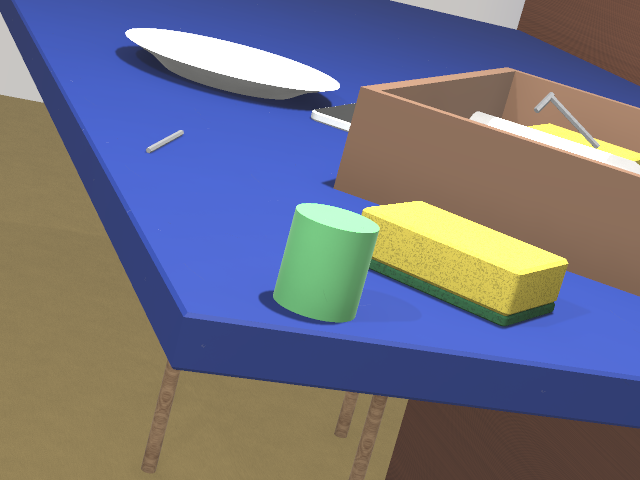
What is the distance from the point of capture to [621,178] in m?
0.943

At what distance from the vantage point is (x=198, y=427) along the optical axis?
292.8cm

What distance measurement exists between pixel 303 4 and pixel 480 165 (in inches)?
47.33

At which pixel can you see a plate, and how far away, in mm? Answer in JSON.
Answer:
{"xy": [231, 64], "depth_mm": 1401}

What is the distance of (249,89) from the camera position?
1.275 meters

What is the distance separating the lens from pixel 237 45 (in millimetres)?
1431

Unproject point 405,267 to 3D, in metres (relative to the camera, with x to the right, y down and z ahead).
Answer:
(0.049, 0.016, 0.831)

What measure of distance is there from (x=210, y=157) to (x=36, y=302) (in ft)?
8.009

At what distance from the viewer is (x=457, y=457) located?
2630 mm

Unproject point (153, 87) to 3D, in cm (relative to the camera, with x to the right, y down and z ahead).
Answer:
(-14.0, -12.8, 121.2)

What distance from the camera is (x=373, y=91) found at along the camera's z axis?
3.282 feet

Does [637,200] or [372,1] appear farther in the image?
[372,1]

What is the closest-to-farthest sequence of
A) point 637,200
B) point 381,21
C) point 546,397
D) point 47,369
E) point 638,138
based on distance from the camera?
point 546,397 → point 637,200 → point 638,138 → point 381,21 → point 47,369

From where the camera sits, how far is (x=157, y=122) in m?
1.083

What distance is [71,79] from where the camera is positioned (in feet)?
3.792

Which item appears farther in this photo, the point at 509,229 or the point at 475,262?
the point at 509,229

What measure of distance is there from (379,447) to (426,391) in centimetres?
235.9

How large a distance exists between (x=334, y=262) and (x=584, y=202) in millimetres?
289
